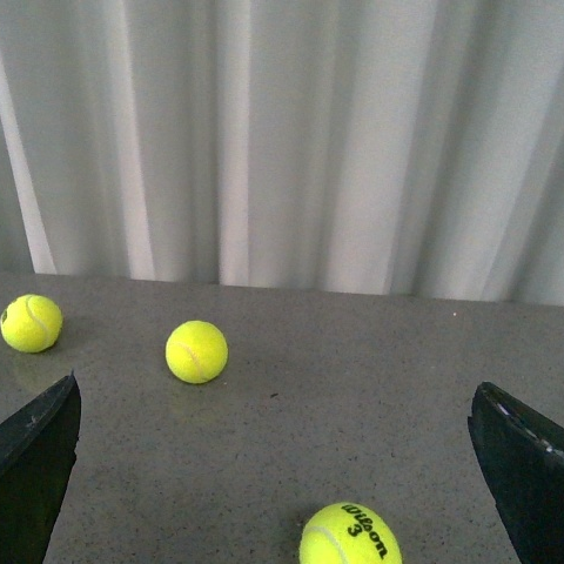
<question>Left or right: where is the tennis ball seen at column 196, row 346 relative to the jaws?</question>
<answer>Left.</answer>
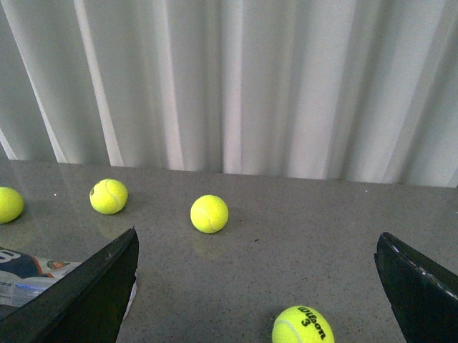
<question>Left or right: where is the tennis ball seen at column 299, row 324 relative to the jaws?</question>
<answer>Right.</answer>
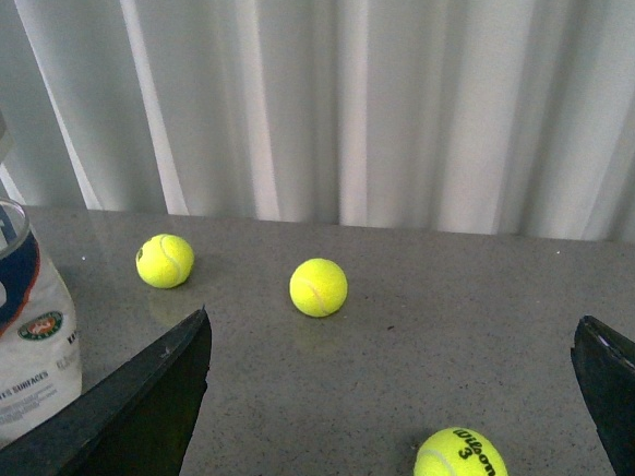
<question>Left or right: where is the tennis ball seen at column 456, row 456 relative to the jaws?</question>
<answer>Right.</answer>
